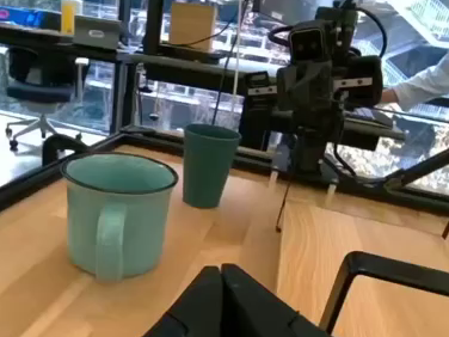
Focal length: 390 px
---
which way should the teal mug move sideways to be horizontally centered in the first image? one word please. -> Right.
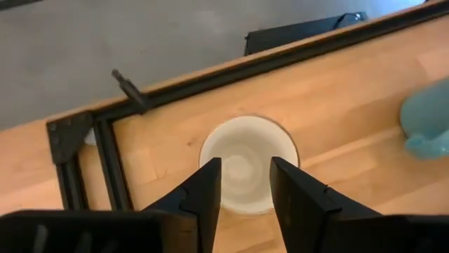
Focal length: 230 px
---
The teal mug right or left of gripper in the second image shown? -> Right.
